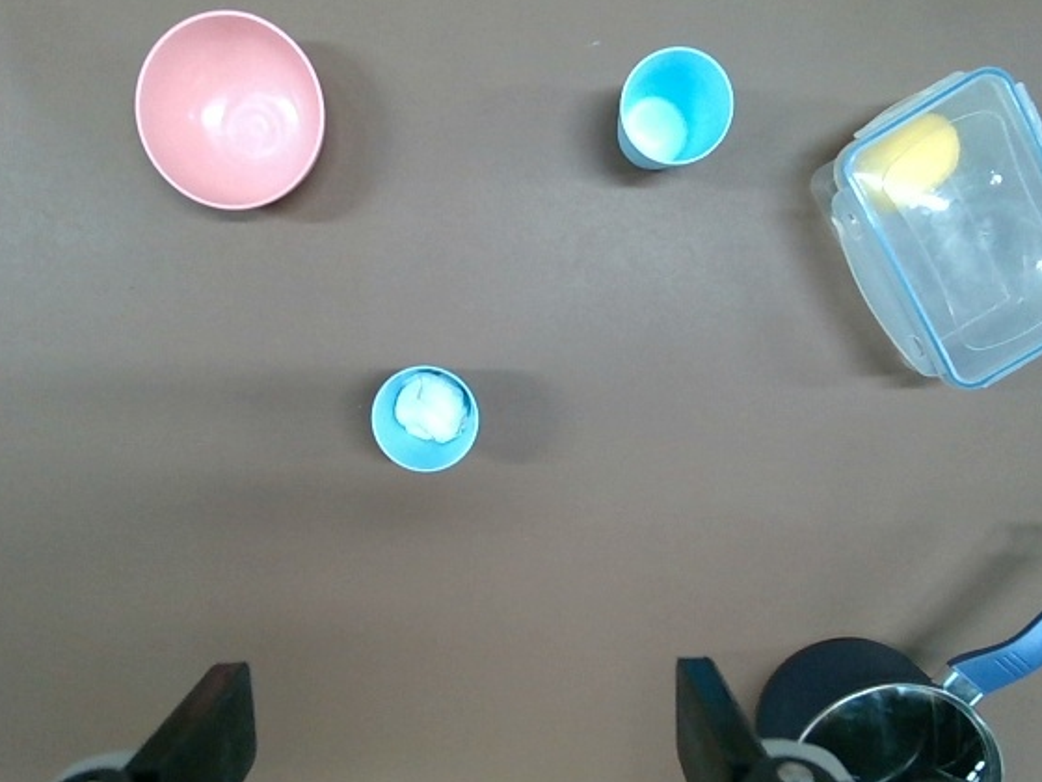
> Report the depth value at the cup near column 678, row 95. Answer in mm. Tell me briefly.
The distance from the camera to the cup near column 678, row 95 is 545 mm.
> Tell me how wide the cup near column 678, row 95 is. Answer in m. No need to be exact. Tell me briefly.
The width across the cup near column 678, row 95 works out to 0.09 m.
